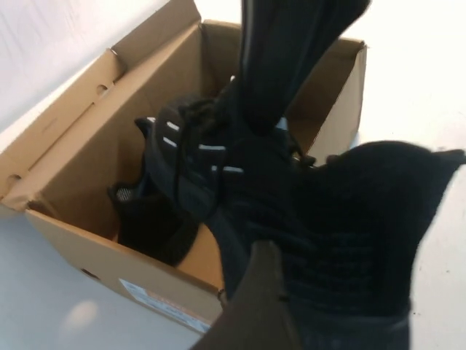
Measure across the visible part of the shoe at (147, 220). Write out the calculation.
True size: about 11.1 cm
Edges: (116, 183), (181, 260)
Apparent size = sqrt((181 - 116)^2 + (260 - 183)^2) = 101 px
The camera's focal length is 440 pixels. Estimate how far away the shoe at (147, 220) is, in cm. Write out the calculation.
Depth = focal length * true size / apparent size = 440 * 11.1 / 101 = 48.4 cm
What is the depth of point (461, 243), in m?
0.44
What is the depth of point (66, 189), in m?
0.44
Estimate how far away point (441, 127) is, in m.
0.54
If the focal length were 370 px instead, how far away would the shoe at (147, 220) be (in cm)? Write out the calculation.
Depth = focal length * true size / apparent size = 370 * 11.1 / 101 = 40.7 cm
